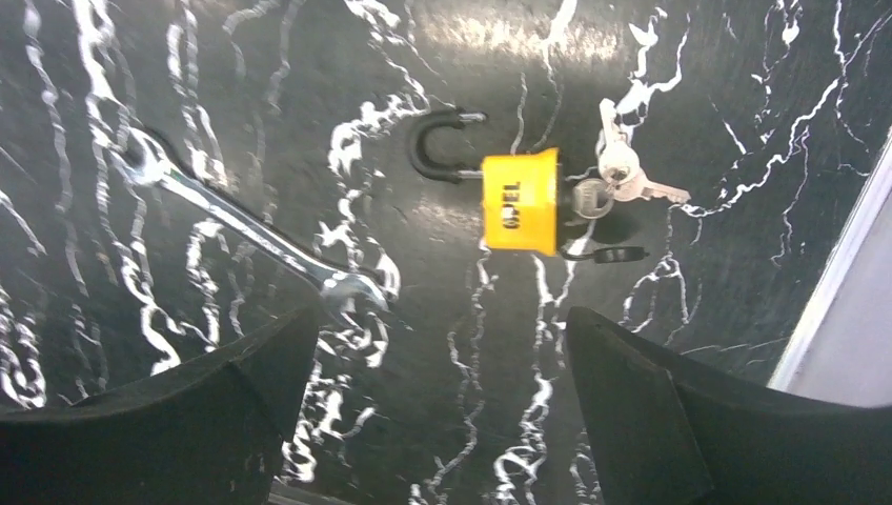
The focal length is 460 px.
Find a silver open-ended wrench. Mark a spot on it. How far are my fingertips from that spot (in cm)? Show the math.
Where the fingertips would meet: pixel (422, 311), depth ≈ 14.9 cm
Silver open-ended wrench: pixel (149, 167), depth ≈ 26.9 cm
Forward = object depth - fingertip depth = 26.9 - 14.9 = 12.0 cm
Right of the fingertips ≈ -16.9 cm
Down from the fingertips ≈ -7.1 cm
Straight-line distance = sqrt(forward^2 + right^2 + down^2) = sqrt(12.0^2 + (-16.9)^2 + (-7.1)^2) = 21.9 cm
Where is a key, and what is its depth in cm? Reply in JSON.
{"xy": [636, 188], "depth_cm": 22.0}
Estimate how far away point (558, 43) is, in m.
0.207
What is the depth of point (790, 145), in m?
0.203
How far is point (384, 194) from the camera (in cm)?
24.8
